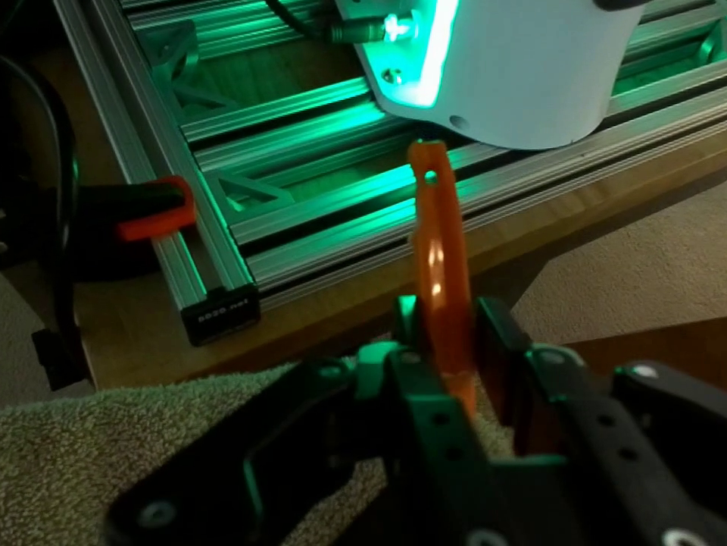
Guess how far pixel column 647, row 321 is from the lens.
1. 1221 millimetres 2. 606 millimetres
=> 1
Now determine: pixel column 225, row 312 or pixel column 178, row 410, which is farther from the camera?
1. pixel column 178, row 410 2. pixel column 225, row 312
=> 2
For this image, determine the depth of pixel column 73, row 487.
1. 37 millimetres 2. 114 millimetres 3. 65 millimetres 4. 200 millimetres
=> 4
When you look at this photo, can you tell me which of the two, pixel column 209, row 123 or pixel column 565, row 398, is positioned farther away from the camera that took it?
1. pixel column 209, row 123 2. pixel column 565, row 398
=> 1
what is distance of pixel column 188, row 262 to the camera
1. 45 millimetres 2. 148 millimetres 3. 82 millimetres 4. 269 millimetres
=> 4
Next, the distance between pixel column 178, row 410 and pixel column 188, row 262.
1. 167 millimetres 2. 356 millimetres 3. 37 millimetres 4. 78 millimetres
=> 4
